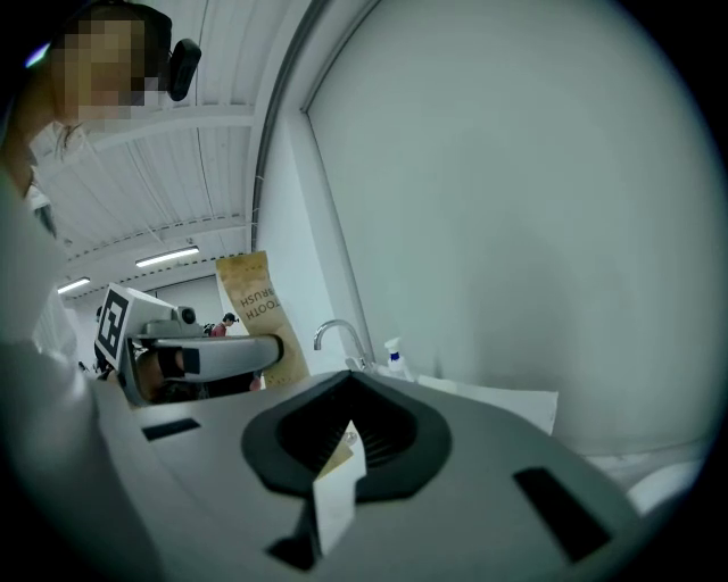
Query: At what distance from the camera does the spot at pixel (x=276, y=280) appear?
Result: 185.6 centimetres.
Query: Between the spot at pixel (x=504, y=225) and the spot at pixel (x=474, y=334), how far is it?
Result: 30.3 centimetres.
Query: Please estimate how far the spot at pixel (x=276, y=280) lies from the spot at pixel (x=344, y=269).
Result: 131.2 centimetres.
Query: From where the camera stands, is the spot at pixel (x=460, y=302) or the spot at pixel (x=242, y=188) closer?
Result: The spot at pixel (x=460, y=302).
